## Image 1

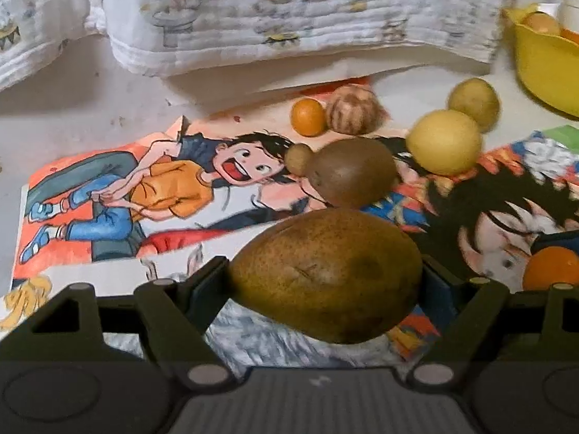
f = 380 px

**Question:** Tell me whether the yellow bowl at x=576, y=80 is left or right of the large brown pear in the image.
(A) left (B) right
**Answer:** (B)

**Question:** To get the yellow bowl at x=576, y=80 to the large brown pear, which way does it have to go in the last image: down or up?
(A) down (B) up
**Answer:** (A)

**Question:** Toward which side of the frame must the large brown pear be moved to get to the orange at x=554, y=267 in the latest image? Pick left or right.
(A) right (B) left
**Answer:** (A)

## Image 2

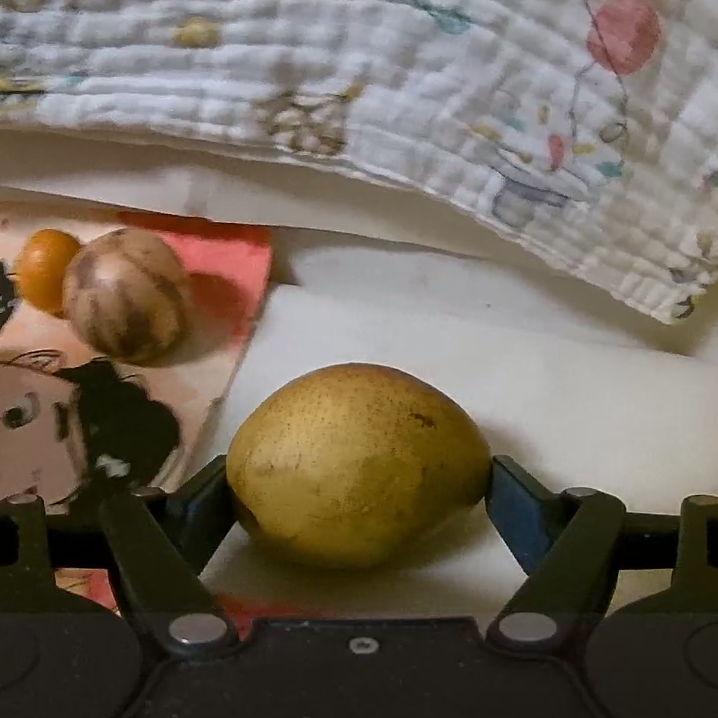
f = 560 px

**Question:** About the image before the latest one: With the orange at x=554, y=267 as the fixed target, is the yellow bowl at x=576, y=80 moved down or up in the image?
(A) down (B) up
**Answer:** (A)

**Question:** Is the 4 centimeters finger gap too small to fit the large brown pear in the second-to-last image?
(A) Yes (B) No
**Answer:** (A)

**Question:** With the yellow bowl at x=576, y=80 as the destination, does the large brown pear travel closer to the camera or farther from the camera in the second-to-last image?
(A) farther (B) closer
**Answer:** (A)

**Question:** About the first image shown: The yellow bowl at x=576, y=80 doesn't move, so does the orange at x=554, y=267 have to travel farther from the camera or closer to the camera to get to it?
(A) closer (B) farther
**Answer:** (B)

